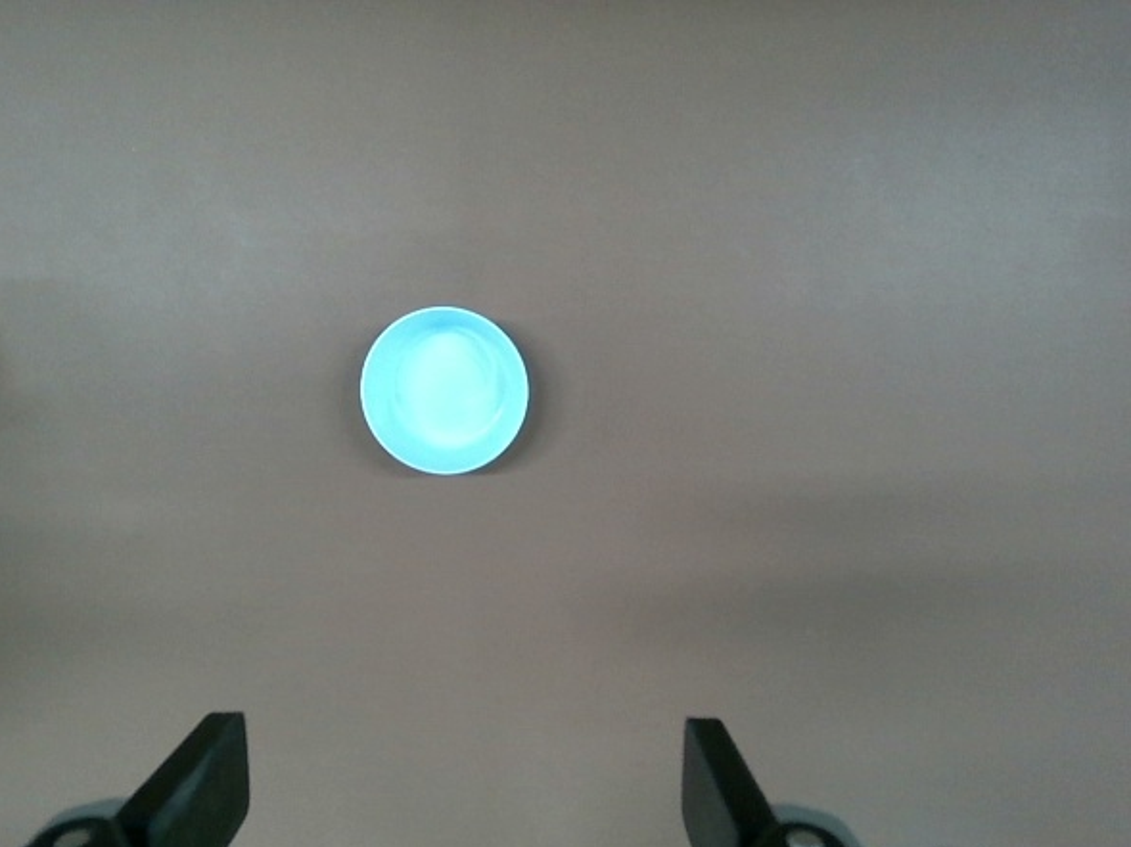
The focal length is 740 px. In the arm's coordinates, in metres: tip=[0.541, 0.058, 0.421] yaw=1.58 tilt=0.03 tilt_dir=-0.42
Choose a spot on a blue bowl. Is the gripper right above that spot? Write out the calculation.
Blue bowl: at (443, 382)
Going straight down, the gripper lands at: (510, 461)
Gap right in the picture ≈ -0.050 m
Gap up in the picture ≈ 0.061 m
Picture right, in the arm's axes = (cos(yaw), sin(yaw)) = (cos(1.58), sin(1.58)) = (-0.009, 1.000)
Picture up, in the arm's axes = (-sin(yaw), cos(yaw)) = (-1.000, -0.009)
Move = gap right * picture right + gap up * picture up = -0.050 * (-0.009, 1.000) + 0.061 * (-1.000, -0.009) = (-0.061, -0.051) m
Target = tip + move = (0.541, 0.058) + (-0.061, -0.051) = (0.480, 0.007) m
Distance to move = sqrt((-0.061)^2 + (-0.051)^2) = 0.080 m
Lined up (within 0.02 m)? 0.080 >= 0.02, so no
